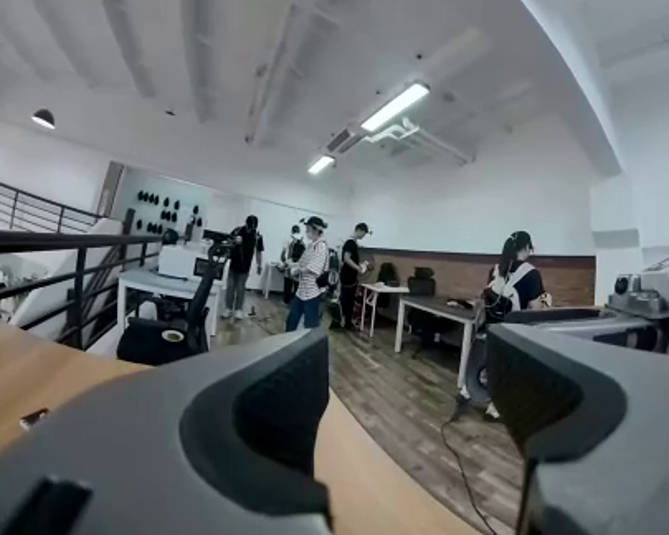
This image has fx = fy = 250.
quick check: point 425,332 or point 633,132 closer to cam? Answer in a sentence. In the depth comparison of point 425,332 and point 633,132, the closer one is point 633,132.
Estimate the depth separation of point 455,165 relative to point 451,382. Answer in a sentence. Point 455,165 is more remote from the camera than point 451,382 by 0.84 m.
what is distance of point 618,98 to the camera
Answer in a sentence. From the viewpoint of this photo, point 618,98 is 0.97 m away.
